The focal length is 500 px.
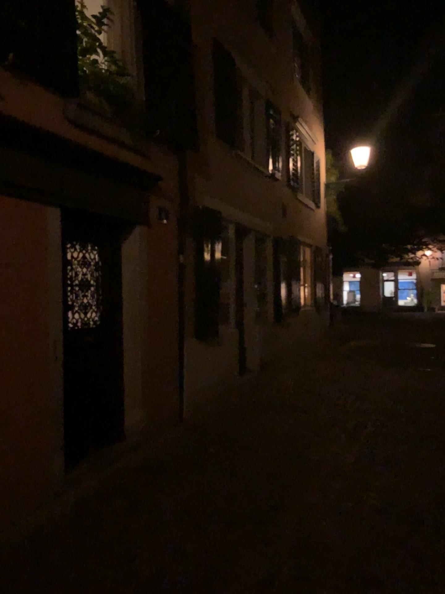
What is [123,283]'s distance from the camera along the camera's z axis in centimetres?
452

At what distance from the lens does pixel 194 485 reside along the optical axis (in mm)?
3730

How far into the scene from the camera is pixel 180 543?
295 cm

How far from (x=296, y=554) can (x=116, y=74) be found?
375 cm

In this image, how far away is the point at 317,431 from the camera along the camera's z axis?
492 centimetres

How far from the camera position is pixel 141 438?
466cm

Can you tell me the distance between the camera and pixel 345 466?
4.01 m

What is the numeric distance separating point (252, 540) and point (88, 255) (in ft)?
8.29

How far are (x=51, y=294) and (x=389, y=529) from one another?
2666 millimetres

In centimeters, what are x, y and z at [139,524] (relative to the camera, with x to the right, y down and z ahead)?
(-52, 149, 317)

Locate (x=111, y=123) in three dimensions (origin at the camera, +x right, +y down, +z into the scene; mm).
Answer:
(-911, -1382, 4113)

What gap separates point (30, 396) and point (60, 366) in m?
0.34

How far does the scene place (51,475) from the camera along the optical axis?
3.47 meters

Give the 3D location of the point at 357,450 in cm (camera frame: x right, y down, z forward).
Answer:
(118, 140, 436)

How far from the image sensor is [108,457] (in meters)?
4.18

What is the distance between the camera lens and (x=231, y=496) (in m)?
3.54
